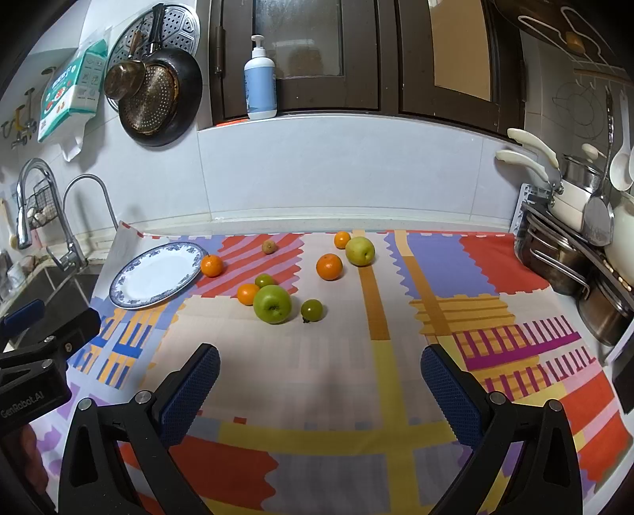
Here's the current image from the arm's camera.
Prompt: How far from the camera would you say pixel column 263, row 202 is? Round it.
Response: 19 inches

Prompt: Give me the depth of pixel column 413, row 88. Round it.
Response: 15 inches

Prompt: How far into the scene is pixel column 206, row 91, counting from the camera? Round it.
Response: 15 inches

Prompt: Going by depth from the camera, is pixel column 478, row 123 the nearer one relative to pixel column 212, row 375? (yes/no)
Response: No

